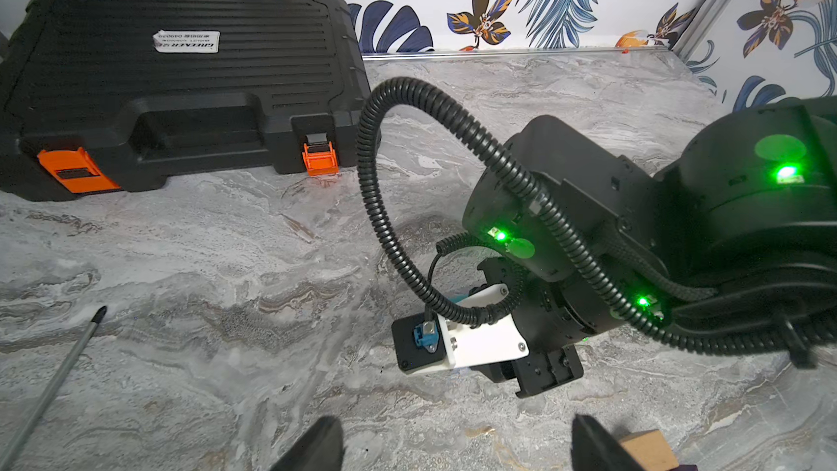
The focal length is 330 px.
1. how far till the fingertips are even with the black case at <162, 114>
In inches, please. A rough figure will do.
12 in ahead.
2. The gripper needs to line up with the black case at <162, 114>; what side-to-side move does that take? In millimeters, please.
Probably 309 mm left.
